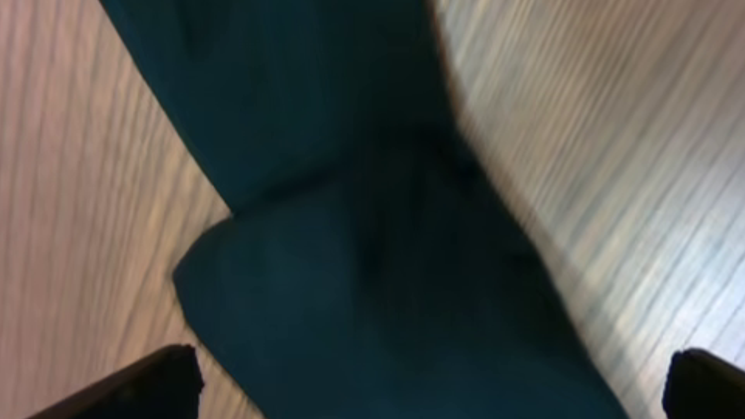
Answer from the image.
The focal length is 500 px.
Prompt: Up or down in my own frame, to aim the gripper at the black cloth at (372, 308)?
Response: down

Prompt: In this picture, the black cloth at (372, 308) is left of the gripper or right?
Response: left

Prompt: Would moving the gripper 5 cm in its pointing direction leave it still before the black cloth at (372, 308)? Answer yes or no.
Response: yes

